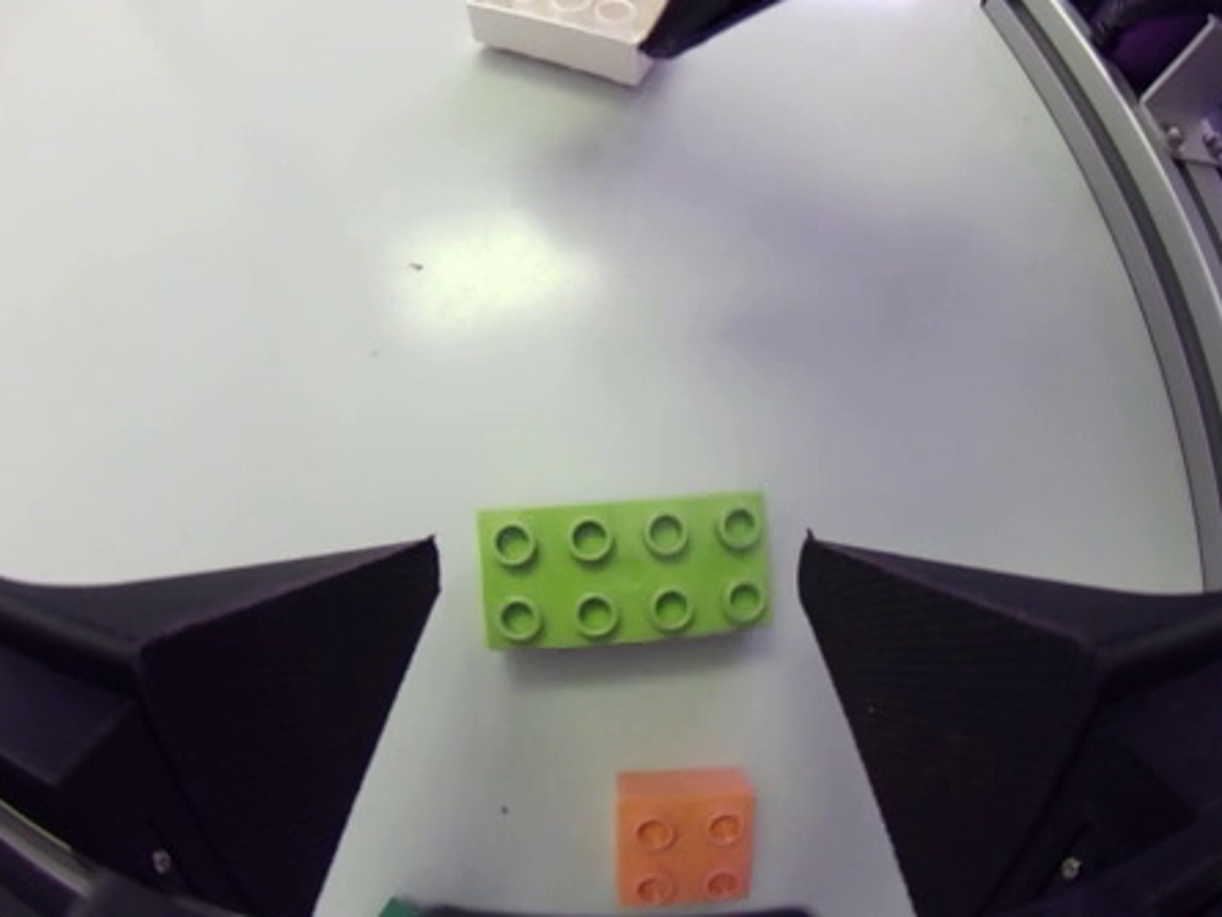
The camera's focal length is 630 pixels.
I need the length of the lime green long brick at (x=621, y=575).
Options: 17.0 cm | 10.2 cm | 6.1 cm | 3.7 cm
6.1 cm
